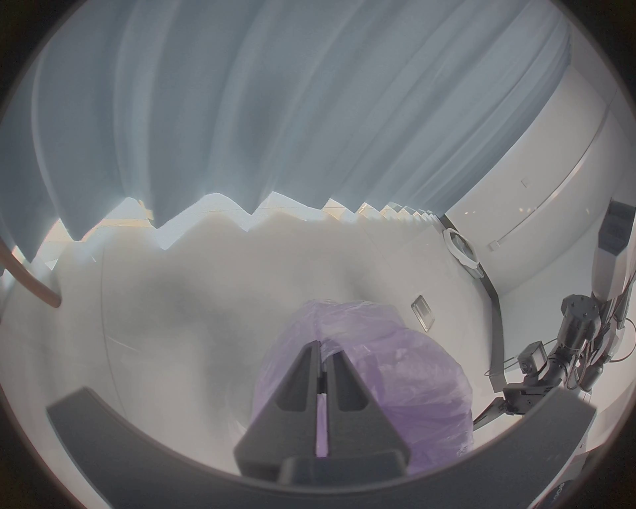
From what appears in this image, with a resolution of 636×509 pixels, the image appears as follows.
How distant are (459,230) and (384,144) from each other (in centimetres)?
153.0

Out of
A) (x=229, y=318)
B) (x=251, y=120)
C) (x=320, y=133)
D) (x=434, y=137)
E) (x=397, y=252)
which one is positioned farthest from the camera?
(x=397, y=252)

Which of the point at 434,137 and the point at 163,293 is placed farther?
the point at 434,137

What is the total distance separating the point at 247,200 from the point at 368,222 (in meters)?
0.509

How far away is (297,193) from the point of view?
1.583 feet

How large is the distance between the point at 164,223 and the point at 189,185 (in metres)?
0.095

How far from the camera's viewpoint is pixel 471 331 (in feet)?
2.201

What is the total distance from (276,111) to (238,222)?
0.280m

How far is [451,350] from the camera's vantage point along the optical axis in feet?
1.672

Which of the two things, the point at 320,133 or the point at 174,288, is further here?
the point at 320,133

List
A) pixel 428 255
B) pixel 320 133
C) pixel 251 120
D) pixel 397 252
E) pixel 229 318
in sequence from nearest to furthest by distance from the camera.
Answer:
pixel 251 120, pixel 229 318, pixel 320 133, pixel 397 252, pixel 428 255

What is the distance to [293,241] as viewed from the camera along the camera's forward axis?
470 millimetres

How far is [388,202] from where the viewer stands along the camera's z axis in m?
0.731

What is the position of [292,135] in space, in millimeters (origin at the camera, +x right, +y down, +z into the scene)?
(-63, -281, 354)

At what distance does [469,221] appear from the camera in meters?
1.295

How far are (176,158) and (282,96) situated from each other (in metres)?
0.208

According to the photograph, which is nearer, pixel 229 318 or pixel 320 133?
pixel 229 318

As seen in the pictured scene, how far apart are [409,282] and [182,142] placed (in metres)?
0.766

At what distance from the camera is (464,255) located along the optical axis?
106.3 cm

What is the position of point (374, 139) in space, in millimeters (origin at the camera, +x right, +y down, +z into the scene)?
(144, -302, 387)

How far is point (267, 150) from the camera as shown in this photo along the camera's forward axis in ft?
0.941

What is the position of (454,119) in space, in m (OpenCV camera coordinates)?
(0.486, -0.486, 0.413)

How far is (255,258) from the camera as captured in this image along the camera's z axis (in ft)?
1.259
